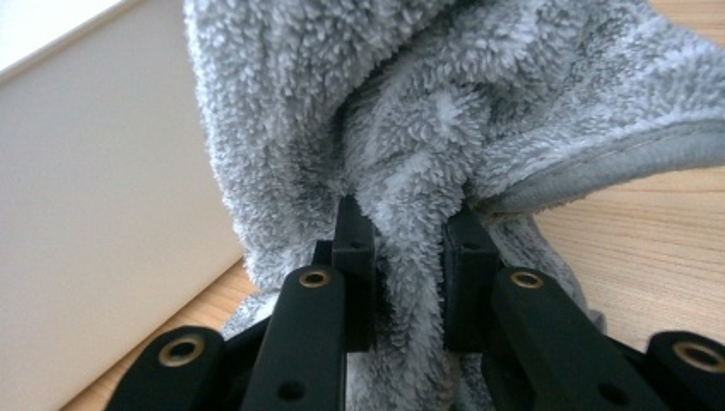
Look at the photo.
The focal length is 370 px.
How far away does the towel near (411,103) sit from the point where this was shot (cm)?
8.1

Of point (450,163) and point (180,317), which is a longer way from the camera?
point (180,317)

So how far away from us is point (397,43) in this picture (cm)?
7.3

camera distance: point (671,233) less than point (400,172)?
No

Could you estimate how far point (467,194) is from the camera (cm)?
8.9

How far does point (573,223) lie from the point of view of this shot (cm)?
19.3

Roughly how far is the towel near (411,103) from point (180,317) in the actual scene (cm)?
21.0

